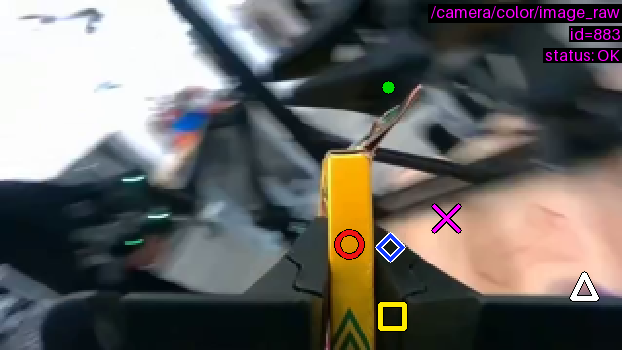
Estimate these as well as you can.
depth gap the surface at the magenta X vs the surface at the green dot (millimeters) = 357
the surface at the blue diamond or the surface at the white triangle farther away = surface at the white triangle
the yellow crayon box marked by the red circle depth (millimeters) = 74
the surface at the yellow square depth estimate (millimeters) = 64
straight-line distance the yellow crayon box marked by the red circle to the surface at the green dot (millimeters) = 145
